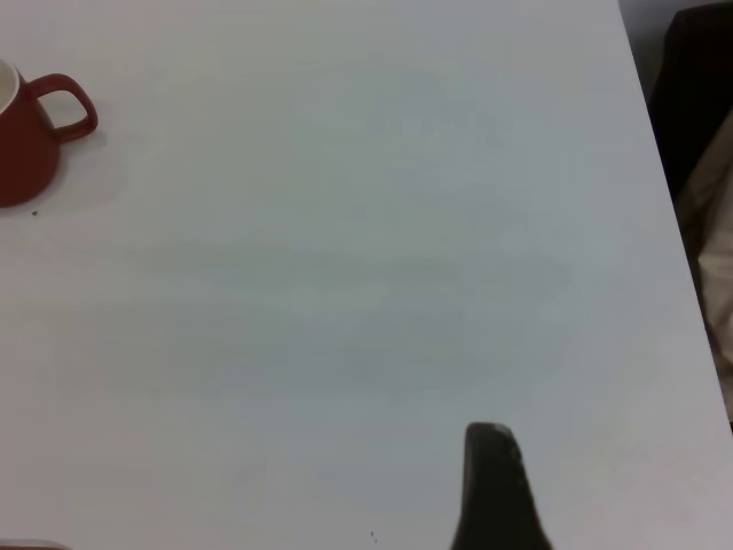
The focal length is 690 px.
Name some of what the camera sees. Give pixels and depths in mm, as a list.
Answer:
- red cup (23, 150): 504 mm

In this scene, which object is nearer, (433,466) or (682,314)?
(433,466)

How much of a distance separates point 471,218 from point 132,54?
33.9 cm

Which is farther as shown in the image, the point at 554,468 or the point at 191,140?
the point at 191,140

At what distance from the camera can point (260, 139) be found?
1.941ft

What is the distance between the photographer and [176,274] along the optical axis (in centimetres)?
52.3

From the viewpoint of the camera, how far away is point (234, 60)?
0.635 m

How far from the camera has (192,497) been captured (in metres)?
0.445

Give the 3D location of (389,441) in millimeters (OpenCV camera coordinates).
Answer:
(20, 108, 468)

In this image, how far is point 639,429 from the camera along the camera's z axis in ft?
1.579

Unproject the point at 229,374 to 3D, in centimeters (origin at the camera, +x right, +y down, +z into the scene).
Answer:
(-9.1, 6.5, 48.7)

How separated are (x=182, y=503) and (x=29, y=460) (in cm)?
10.4

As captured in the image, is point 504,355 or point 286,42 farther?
point 286,42

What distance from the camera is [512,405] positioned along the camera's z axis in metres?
0.485

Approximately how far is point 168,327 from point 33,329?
3.67 inches

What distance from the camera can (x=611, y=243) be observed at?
0.556 meters

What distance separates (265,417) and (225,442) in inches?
1.20

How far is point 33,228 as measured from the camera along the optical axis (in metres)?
0.537
